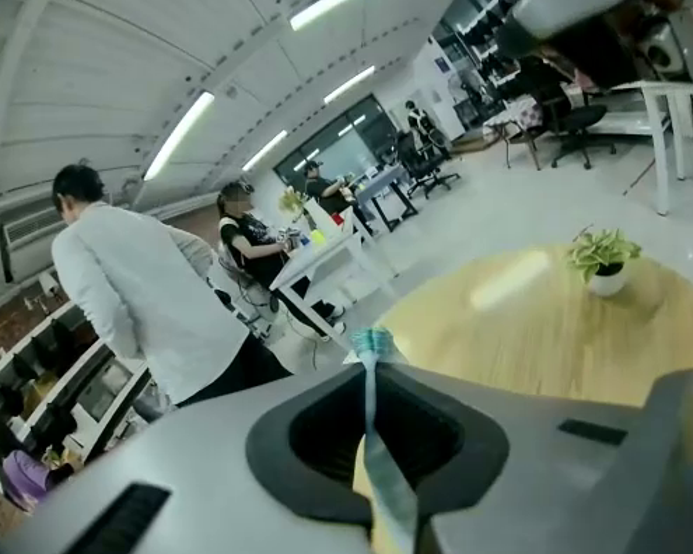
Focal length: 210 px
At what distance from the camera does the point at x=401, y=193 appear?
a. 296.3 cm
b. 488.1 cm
a.
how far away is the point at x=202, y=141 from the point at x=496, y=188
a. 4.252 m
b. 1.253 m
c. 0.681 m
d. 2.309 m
a.
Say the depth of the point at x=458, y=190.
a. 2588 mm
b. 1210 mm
a.
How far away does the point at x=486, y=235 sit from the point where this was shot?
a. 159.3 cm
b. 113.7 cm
a.
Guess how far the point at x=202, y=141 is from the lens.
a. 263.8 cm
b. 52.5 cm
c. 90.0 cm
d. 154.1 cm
a.
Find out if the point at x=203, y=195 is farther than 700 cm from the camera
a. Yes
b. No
b.
